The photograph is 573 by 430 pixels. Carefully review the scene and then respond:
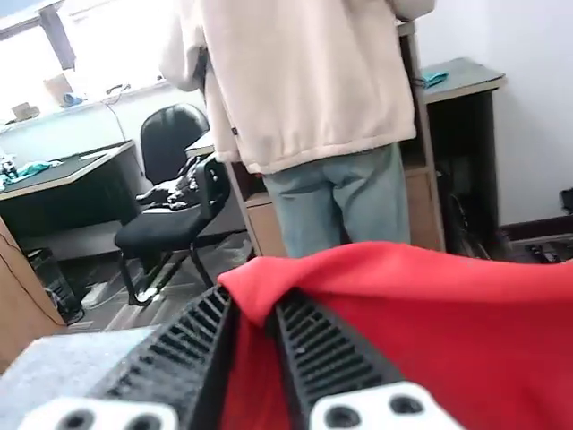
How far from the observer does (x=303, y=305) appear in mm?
111

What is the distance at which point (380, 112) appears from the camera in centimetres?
78.3

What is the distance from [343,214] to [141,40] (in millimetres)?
1504

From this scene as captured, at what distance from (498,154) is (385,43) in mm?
899

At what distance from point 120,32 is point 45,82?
48.0 cm

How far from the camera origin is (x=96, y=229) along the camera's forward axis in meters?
2.246

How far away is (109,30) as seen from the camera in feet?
6.300

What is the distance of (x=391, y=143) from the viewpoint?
0.812 meters

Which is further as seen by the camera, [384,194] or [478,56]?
[478,56]

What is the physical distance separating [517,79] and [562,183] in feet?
1.330

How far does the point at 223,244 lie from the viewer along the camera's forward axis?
218.6 centimetres

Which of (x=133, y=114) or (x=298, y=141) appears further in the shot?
(x=133, y=114)

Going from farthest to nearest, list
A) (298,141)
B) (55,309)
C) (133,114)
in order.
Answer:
1. (133,114)
2. (55,309)
3. (298,141)

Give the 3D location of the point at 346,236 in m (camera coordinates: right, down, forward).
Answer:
(0.170, 0.061, 0.987)

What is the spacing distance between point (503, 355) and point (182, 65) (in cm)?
84.2

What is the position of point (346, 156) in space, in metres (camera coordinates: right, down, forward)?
(0.142, -0.112, 0.824)

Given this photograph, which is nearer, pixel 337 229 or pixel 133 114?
pixel 337 229

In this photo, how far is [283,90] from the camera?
31.48 inches

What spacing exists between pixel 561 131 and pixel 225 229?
5.026 feet

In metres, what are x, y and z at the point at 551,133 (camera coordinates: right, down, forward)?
(0.915, -0.259, 1.362)

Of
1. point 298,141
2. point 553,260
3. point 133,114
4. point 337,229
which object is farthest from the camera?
point 133,114

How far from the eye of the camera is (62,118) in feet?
6.905

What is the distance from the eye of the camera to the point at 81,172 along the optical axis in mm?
1787
